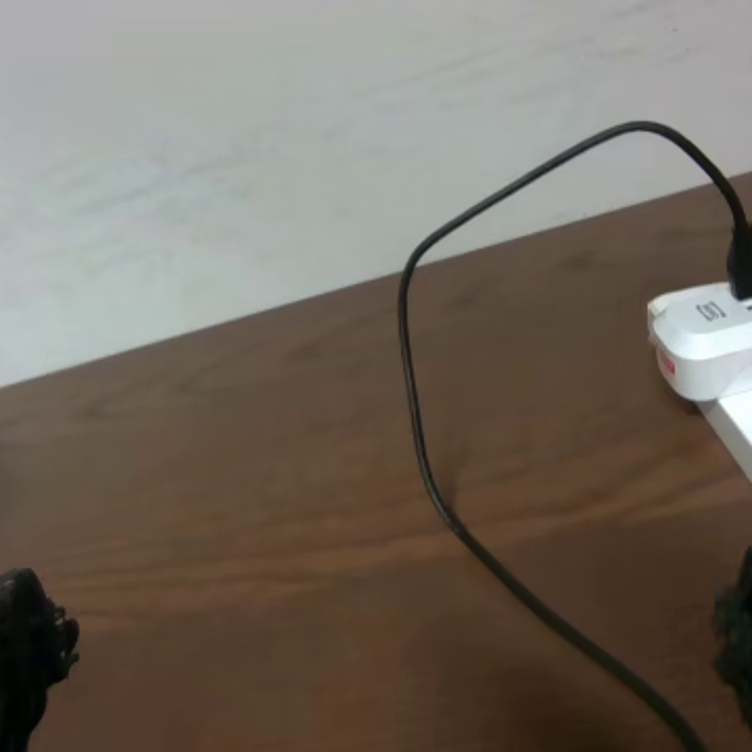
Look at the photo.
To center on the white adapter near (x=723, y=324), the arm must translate right.
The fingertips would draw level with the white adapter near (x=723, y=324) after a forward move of 21.7 centimeters.
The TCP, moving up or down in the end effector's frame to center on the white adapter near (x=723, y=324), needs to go 3.6 centimeters down.
